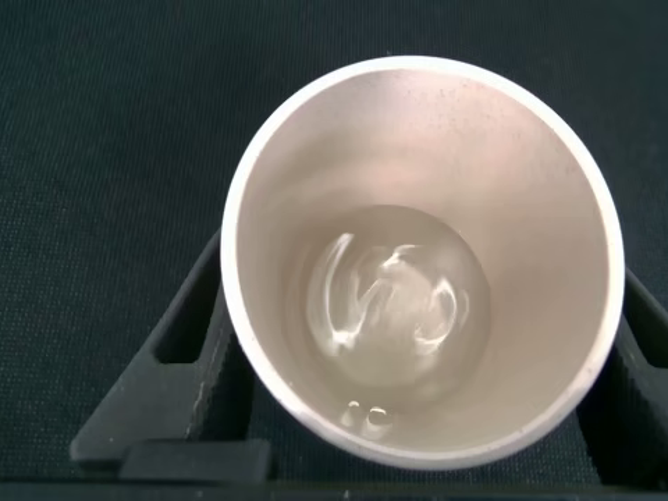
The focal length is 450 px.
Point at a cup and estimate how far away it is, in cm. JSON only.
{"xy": [412, 132], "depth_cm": 10.0}
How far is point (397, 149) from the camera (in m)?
0.104
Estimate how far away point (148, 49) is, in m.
0.201
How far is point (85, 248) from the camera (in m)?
0.172
